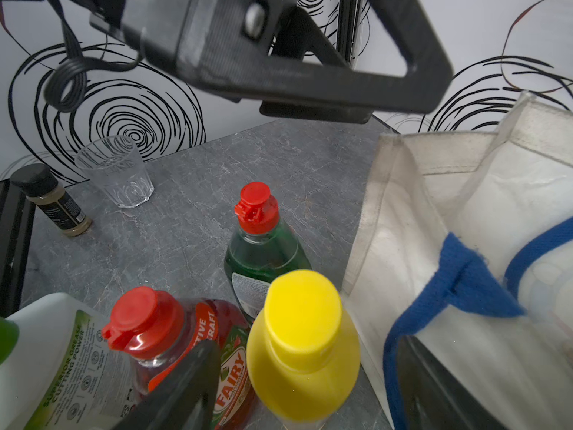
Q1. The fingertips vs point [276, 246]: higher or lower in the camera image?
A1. lower

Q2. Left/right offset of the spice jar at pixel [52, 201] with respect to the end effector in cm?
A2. 36.6 cm left

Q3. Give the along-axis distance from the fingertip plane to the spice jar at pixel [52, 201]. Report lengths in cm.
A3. 25.3 cm

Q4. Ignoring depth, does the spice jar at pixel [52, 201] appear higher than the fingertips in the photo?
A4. yes

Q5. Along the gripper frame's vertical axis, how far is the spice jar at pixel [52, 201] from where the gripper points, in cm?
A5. 6.4 cm down

